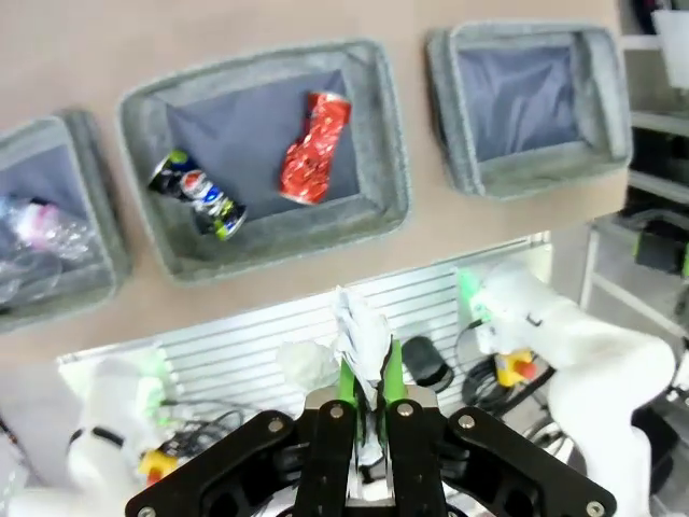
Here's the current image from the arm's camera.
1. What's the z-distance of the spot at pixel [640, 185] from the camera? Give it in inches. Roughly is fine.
52 in
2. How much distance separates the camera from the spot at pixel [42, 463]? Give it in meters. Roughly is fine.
1.61 m
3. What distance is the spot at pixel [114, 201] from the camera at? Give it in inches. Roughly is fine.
16 in
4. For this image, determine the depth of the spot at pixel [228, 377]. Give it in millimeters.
716 mm
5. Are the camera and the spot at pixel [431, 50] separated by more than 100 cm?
No
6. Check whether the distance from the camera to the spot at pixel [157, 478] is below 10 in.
No
